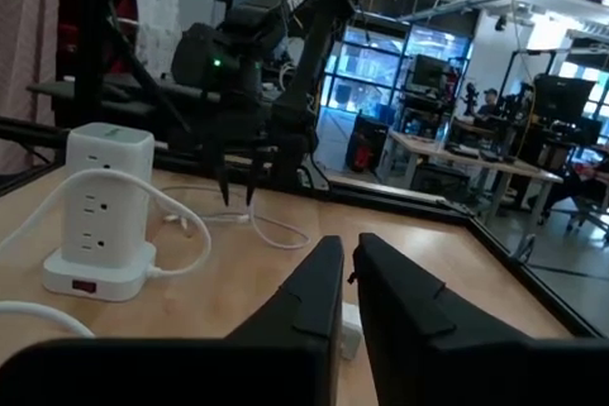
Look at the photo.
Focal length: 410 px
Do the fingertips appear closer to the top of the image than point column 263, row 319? Yes.
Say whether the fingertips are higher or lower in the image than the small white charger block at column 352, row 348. Higher.
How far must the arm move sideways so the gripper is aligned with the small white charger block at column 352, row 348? 29 millimetres to the right.
